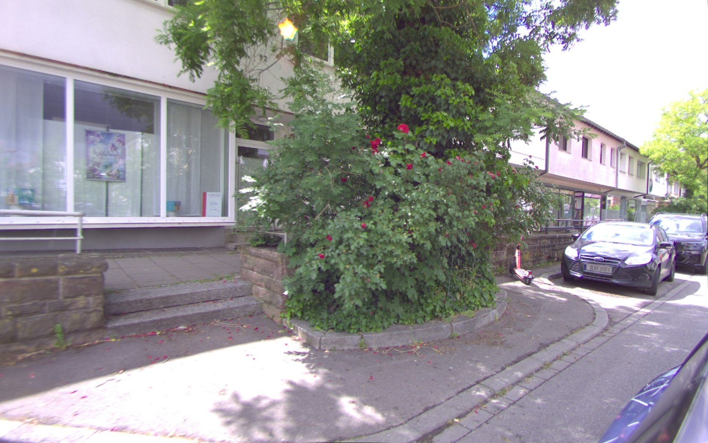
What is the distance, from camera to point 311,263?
14.7ft

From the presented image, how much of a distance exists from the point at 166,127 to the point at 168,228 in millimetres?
1922

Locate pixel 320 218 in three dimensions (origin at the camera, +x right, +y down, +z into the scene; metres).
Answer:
(-0.34, 0.02, 4.28)

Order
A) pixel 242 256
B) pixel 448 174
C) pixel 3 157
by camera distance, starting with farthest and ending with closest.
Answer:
pixel 3 157 → pixel 242 256 → pixel 448 174

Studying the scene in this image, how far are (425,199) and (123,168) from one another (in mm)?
5825

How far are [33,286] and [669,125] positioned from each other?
3369 cm

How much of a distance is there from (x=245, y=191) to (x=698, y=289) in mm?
9916

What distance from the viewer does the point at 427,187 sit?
383cm

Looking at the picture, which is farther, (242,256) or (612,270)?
(612,270)

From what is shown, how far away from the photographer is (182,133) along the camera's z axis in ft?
24.3

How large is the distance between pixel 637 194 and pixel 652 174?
6.40 ft

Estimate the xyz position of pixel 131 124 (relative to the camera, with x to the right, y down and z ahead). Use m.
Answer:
(-5.85, -2.38, 9.81)

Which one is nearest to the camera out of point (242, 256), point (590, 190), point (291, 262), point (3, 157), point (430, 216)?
point (430, 216)

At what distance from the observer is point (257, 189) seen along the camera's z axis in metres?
4.84

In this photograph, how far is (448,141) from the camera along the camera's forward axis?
4832 mm

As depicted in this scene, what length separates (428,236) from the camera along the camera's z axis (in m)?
4.04

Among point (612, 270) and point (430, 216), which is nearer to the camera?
point (430, 216)

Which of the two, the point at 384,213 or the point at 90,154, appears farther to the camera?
the point at 90,154

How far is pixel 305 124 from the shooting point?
357 centimetres

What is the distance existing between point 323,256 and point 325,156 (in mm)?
1196

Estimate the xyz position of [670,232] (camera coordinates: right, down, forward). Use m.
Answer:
(8.31, 0.38, 9.45)

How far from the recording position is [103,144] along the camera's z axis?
21.7 feet

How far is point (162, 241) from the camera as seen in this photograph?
722cm
